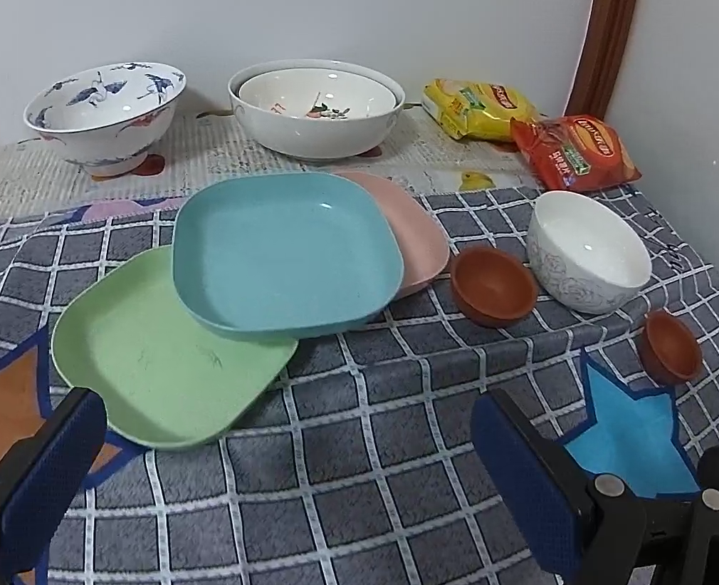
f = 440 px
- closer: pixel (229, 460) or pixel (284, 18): Pixel (229, 460).
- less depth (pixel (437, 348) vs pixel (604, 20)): Pixel (437, 348).
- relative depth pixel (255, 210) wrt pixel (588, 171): -143 mm.
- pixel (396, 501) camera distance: 228 mm.
